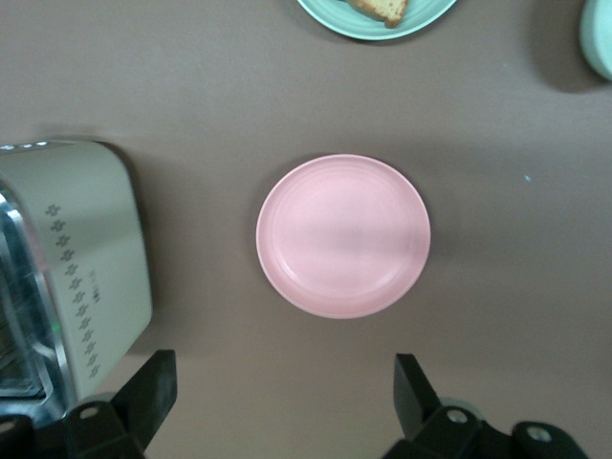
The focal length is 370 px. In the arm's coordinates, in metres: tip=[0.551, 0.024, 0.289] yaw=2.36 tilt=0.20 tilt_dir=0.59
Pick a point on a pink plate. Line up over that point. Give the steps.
Pink plate: pixel (342, 225)
Going straight down, the gripper lands at: (309, 218)
Error right in the picture: about 0.039 m
Error up in the picture: about -0.009 m
Picture right, in the arm's axes = (cos(yaw), sin(yaw)) = (cos(2.36), sin(2.36)) = (-0.710, 0.704)
Picture up, in the arm's axes = (-sin(yaw), cos(yaw)) = (-0.704, -0.710)
Move = error right * picture right + error up * picture up = 0.039 * (-0.710, 0.704) + (-0.009) * (-0.704, -0.710) = (-0.021, 0.034) m
Goal = tip + move = (0.551, 0.024) + (-0.021, 0.034) = (0.530, 0.058) m
Length of the move = sqrt((-0.021)^2 + 0.034^2) = 0.040 m
Lined up before the move (within 0.02 m)? 0.040 >= 0.02, so no
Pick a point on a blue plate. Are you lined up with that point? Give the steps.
Blue plate: pixel (337, 14)
Going straight down, the gripper lands at: (309, 218)
Error right in the picture: about 0.031 m
Error up in the picture: about 0.210 m
Picture right, in the arm's axes = (cos(yaw), sin(yaw)) = (cos(2.36), sin(2.36)) = (-0.710, 0.704)
Picture up, in the arm's axes = (-sin(yaw), cos(yaw)) = (-0.704, -0.710)
Move = error right * picture right + error up * picture up = 0.031 * (-0.710, 0.704) + 0.210 * (-0.704, -0.710) = (-0.170, -0.127) m
Goal = tip + move = (0.551, 0.024) + (-0.170, -0.127) = (0.381, -0.103) m
Length of the move = sqrt((-0.170)^2 + (-0.127)^2) = 0.212 m
Lined up (within 0.02 m)? 0.212 >= 0.02, so no
